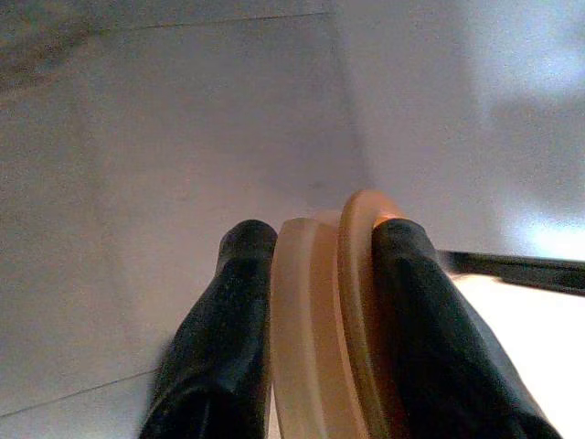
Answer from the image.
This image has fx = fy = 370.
Q1. How far does the spot at pixel 169,261 lie from the point of view of this shot? Give it in cm.
A1. ~60.3 cm

Q2. From where this photo was taken, how far away is the spot at pixel 349,346? Give it in cm.
A2. ~6.7 cm

Q3. depth check: the spot at pixel 416,226 vs the spot at pixel 331,424, which is farther
A3. the spot at pixel 416,226

Q4. Depth of the spot at pixel 153,216 from the viewer? Give it in cm.
A4. ~59.6 cm

Q5. what depth is the spot at pixel 384,282 at
Give it in cm.
A5. ~7.2 cm

Q6. Let me know the depth of the spot at pixel 439,270. Give it in cm.
A6. ~7.1 cm

